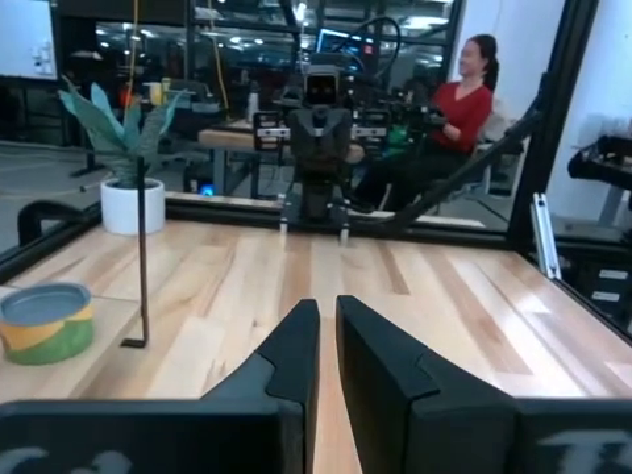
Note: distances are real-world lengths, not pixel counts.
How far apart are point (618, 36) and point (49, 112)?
4.958 meters

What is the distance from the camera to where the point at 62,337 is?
11.52 inches

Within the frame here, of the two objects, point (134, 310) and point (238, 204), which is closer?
point (134, 310)

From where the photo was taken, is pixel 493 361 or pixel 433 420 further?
pixel 493 361

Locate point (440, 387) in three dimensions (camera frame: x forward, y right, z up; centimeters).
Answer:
(6.2, 1.8, -2.2)

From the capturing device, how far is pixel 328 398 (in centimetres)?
36.1

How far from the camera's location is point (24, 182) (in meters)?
3.705

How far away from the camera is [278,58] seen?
4171mm

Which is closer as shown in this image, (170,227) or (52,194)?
(170,227)

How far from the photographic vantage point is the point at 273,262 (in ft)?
2.038

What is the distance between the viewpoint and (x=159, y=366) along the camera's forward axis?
1.222 ft

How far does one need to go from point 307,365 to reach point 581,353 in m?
0.510

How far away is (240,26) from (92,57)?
1413 mm

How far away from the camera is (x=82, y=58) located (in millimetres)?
3445

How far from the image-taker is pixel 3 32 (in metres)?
3.344

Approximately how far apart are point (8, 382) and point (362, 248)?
1.765 ft

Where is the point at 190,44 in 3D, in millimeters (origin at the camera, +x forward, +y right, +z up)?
(3829, -1156, 1766)

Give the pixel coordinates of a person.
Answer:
(465, 108)
